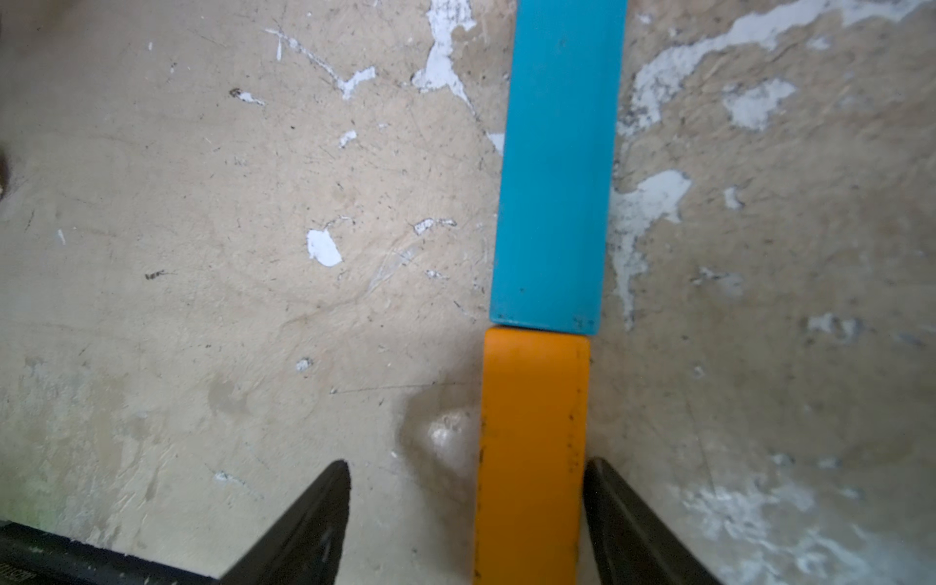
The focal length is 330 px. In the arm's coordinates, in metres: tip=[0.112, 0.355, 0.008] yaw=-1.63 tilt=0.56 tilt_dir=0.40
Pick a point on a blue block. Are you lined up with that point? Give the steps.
Blue block: at (570, 35)
Spot straight below the gripper: (477, 459)
Gap right in the image: about 0.028 m
Gap up in the image: about 0.116 m
Image right, in the arm's axes = (cos(yaw), sin(yaw)) = (cos(-1.63), sin(-1.63)) = (-0.059, -0.998)
Image up, in the arm's axes = (-sin(yaw), cos(yaw)) = (0.998, -0.059)
Move = gap right * image right + gap up * image up = 0.028 * (-0.059, -0.998) + 0.116 * (0.998, -0.059) = (0.114, -0.035) m
Target = tip + move = (0.112, 0.355) + (0.114, -0.035) = (0.226, 0.320) m
Length of the move = sqrt(0.114^2 + (-0.035)^2) = 0.119 m
Lined up (within 0.02 m)? 0.119 >= 0.02, so no
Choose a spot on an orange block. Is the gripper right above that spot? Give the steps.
Orange block: at (531, 459)
Spot straight below the gripper: (477, 459)
Gap right in the image: about 0.018 m
Gap up in the image: about 0.009 m
Image right, in the arm's axes = (cos(yaw), sin(yaw)) = (cos(-1.63), sin(-1.63)) = (-0.059, -0.998)
Image up, in the arm's axes = (-sin(yaw), cos(yaw)) = (0.998, -0.059)
Move = gap right * image right + gap up * image up = 0.018 * (-0.059, -0.998) + 0.009 * (0.998, -0.059) = (0.008, -0.018) m
Target = tip + move = (0.112, 0.355) + (0.008, -0.018) = (0.120, 0.337) m
Length of the move = sqrt(0.008^2 + (-0.018)^2) = 0.01970 m
Lined up (within 0.02 m)? 0.01970 < 0.02, so yes
